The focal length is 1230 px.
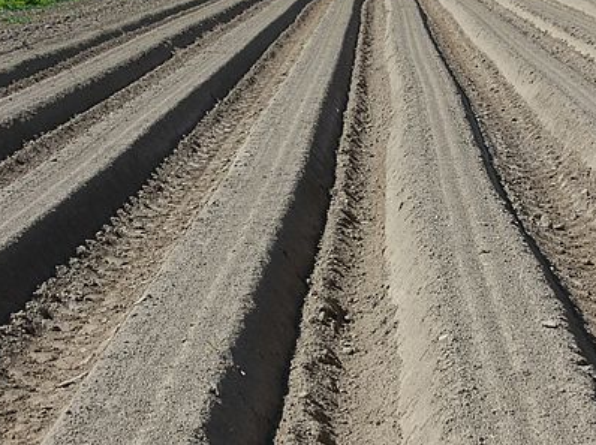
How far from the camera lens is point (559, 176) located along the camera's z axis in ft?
36.2

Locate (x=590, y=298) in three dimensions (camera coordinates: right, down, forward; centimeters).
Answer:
(187, 49, 782)

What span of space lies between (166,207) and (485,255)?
3.22 meters

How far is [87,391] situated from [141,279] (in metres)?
2.30

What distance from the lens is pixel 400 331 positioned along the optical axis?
23.3 ft

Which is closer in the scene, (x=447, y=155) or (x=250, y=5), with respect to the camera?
(x=447, y=155)

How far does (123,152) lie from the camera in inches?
444

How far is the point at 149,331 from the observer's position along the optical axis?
6.86 metres

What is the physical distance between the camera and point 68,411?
5.89 m

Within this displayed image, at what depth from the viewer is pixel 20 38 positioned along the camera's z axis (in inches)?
733

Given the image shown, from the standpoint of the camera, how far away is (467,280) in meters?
7.46

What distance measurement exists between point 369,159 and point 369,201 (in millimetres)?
1600

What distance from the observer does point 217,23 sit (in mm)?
22623

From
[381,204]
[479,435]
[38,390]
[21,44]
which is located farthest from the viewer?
[21,44]

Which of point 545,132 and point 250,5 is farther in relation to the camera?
point 250,5

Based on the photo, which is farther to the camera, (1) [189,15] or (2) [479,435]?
(1) [189,15]

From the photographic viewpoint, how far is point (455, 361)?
20.5 feet

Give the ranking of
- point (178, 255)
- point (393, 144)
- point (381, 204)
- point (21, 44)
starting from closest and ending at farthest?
point (178, 255) < point (381, 204) < point (393, 144) < point (21, 44)

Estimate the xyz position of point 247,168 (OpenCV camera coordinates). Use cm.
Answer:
(-44, -47, 1079)

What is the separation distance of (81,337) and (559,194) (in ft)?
15.8

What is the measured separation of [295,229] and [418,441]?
360cm

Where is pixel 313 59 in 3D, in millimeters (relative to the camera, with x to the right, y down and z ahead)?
(231, -2368, 17838)

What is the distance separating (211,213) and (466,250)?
220 centimetres
